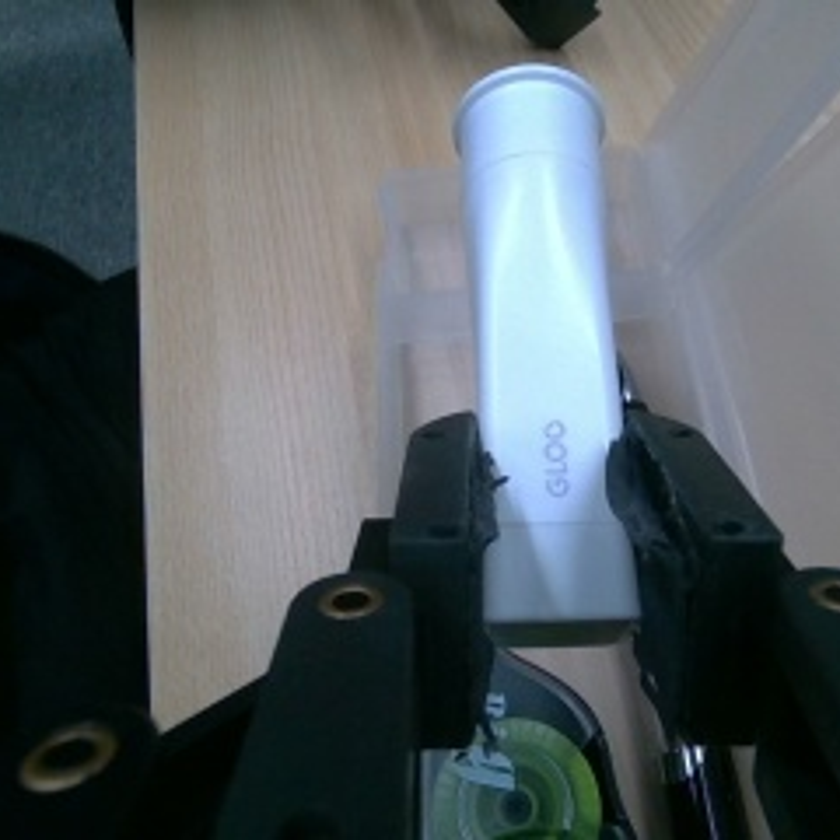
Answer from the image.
Query: Discarding the one that sits higher in the picture, which of the green-and-white tape dispenser at <516, 796> or the white glue stick at <540, 351> is kept?
Result: the green-and-white tape dispenser
Query: Zoomed in at the top of this image and scrolling down, which of the white glue stick at <540, 351> or the green-and-white tape dispenser at <516, 796> comes into view first?
Result: the white glue stick
